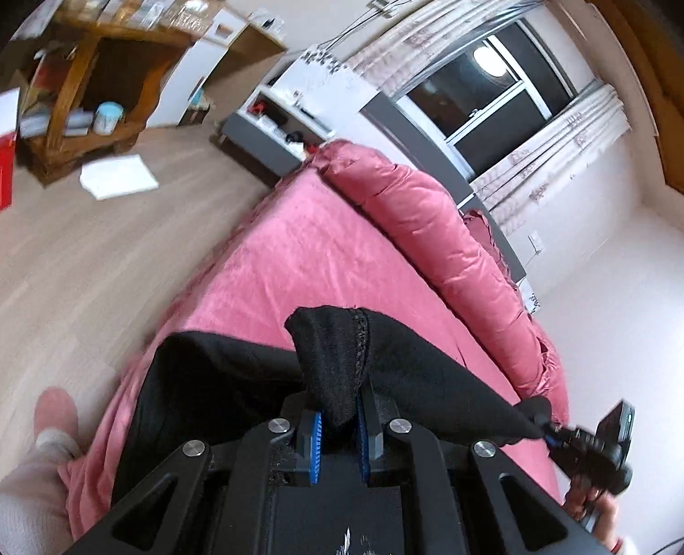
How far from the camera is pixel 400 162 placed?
1.706 m

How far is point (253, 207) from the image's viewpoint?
1.303 m

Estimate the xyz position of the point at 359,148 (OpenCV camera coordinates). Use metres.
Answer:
(0.082, -0.613, 1.214)

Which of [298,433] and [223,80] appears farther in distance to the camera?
[223,80]

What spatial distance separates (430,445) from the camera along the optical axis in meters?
0.063

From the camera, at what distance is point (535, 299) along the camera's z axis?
2.209 m

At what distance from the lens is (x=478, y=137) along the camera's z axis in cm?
174.5

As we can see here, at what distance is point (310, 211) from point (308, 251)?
136mm

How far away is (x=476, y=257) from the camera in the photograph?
0.794m

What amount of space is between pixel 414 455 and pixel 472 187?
210.0cm

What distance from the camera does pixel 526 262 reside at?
2.149m

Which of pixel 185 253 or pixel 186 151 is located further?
pixel 186 151

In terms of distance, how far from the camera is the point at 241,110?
1.304 meters

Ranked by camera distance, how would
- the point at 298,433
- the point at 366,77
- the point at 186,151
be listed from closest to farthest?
the point at 298,433 < the point at 186,151 < the point at 366,77

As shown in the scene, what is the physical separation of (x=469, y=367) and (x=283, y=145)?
53.71 inches

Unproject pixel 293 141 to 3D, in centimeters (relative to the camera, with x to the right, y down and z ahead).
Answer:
(-28.0, -79.7, 146.8)

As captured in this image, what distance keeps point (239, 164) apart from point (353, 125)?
751 millimetres

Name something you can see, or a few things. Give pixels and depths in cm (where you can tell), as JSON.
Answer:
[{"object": "black pants", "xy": [417, 379]}, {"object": "pink bed", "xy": [309, 253], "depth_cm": 42.0}]
